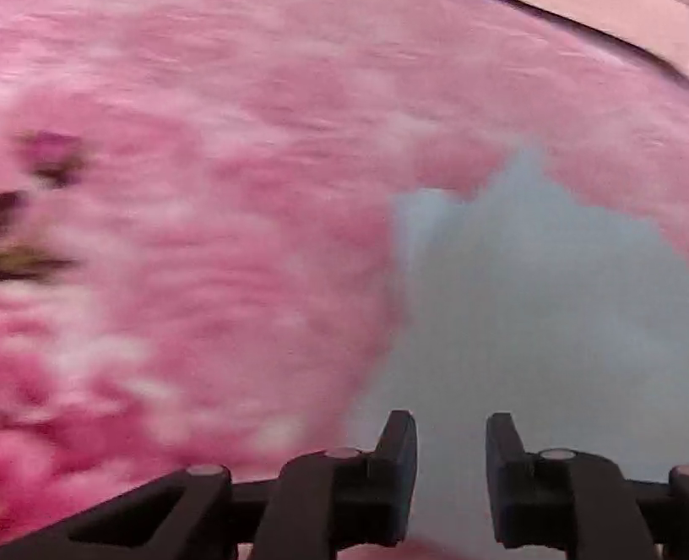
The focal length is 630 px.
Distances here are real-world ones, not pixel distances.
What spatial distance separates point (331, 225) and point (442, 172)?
99 mm

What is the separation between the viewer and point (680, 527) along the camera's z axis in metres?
0.072

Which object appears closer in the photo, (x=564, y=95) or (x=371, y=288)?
(x=371, y=288)

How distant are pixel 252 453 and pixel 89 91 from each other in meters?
0.226

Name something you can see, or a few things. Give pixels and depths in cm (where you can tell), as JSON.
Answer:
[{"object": "pink floral bedspread", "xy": [132, 139], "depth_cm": 30.3}, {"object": "light blue garment", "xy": [637, 342]}]

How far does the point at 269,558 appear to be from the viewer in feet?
0.220

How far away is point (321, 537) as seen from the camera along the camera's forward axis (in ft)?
0.235

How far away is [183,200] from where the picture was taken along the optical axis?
28.4 cm

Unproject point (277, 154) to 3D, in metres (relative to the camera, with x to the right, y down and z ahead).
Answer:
(-0.036, -0.065, 0.329)

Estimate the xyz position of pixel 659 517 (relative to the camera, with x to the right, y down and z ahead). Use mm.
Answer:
(43, 34, 77)

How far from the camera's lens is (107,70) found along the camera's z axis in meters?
0.342

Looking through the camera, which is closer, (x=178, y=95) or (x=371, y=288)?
(x=371, y=288)

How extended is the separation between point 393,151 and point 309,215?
93 millimetres

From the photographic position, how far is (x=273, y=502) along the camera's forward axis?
8.1 cm

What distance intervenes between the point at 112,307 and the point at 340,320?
0.299 feet

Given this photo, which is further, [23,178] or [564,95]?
[564,95]

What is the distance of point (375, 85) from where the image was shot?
0.429 m

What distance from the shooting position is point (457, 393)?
0.243 metres
